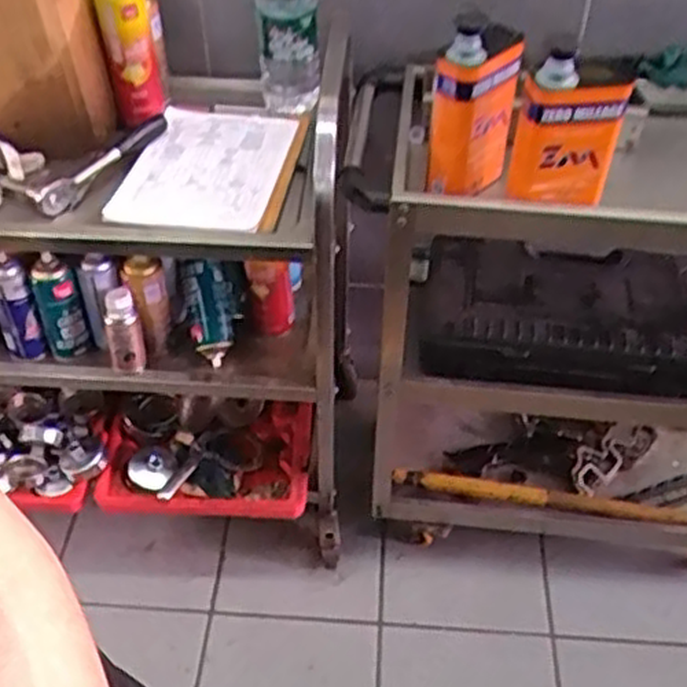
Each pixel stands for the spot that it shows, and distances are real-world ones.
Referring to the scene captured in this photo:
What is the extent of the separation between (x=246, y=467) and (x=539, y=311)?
1.895 feet

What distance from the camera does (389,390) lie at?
129.3cm

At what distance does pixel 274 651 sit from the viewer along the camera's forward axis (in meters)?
1.447

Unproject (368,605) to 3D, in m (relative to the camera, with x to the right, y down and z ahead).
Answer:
(0.047, 0.485, 1.504)

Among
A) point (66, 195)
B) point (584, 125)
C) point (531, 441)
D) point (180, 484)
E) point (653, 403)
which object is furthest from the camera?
point (531, 441)

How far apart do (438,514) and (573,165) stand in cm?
74.6

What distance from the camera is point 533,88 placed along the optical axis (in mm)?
955

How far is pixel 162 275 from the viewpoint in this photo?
1258 mm

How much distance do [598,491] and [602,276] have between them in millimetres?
441

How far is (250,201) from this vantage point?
1126 mm

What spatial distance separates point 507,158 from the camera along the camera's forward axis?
3.486 ft

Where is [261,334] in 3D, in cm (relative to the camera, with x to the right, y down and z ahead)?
(-13.7, -1.5, 137.2)

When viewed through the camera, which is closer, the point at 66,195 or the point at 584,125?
the point at 584,125

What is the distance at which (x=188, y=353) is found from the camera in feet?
4.346

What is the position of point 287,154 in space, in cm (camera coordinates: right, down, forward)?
(-8.4, -28.4, 124.7)

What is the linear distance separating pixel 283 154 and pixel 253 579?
0.801 meters

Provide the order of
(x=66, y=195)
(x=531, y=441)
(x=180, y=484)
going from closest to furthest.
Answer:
1. (x=66, y=195)
2. (x=180, y=484)
3. (x=531, y=441)

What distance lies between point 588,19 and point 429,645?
107.6 centimetres

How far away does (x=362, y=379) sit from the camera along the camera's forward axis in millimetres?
1784

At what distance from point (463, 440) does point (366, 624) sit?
0.420m

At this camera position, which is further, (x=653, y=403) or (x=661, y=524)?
(x=661, y=524)

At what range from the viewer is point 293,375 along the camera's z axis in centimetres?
130.8

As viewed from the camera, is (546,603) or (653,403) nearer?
(653,403)
